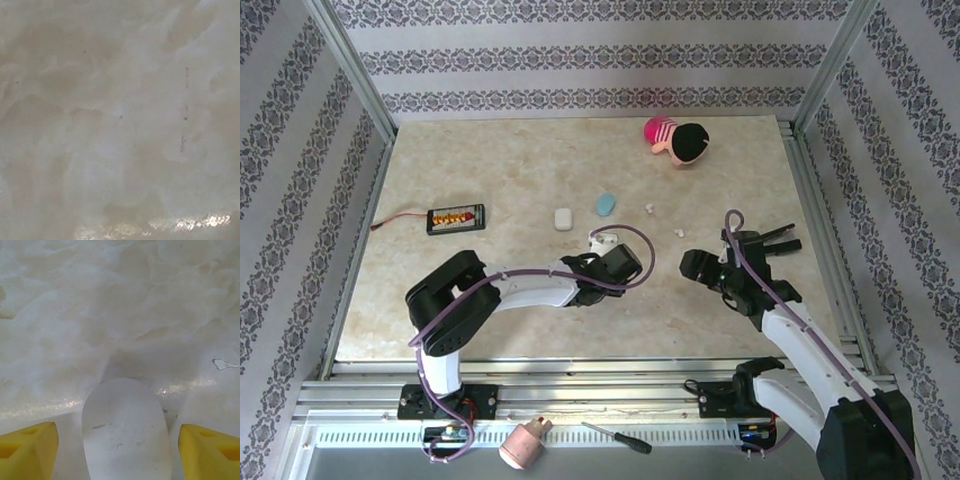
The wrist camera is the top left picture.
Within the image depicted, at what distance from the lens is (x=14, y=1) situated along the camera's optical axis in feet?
0.798

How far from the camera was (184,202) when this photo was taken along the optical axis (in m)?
0.177

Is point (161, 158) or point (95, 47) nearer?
point (161, 158)

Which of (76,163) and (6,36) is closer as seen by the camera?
(76,163)

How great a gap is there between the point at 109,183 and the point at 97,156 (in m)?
0.014

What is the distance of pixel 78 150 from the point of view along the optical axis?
20.7 cm

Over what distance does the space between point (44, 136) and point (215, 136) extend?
0.291 feet

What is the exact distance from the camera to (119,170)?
7.66 inches

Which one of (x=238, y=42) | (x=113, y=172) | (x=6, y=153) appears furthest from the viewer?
(x=6, y=153)

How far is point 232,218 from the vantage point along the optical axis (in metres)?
0.166

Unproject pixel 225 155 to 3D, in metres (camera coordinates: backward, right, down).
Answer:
(-0.171, 0.043, 0.015)

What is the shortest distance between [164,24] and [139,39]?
0.045 feet

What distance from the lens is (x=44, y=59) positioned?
226 millimetres

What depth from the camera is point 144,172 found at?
18.8 cm

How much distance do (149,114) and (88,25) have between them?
5.8cm

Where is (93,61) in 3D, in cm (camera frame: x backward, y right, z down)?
(-21.1, -1.3, -2.9)

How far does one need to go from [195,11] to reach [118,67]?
0.144ft

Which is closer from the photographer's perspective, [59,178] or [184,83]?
[184,83]

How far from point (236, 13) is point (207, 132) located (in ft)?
0.171

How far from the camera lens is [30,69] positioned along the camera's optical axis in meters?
0.230

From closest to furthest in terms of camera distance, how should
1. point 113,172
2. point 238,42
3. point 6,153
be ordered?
point 238,42
point 113,172
point 6,153

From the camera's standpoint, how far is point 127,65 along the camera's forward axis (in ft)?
0.658

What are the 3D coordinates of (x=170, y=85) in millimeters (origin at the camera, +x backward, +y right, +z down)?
(-188, 22, -15)
